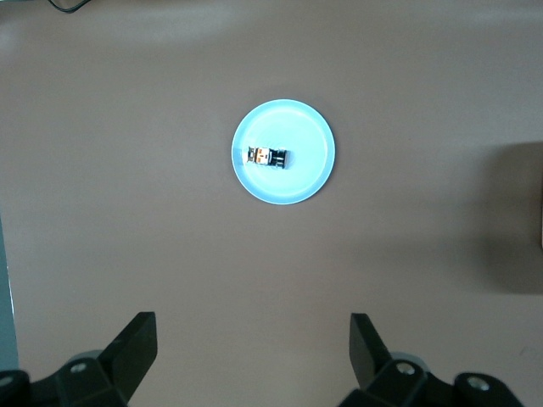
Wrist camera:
Estimate the plate's real width, not how big it looks in the image. [inches] Number only. -> 7.3
I'd like to know the distance between the switch at (267, 156) and the plate at (305, 174). [inches] Number only. -> 3.0
How far off is the switch from whoever took this picture in inches? Number only. -> 22.7
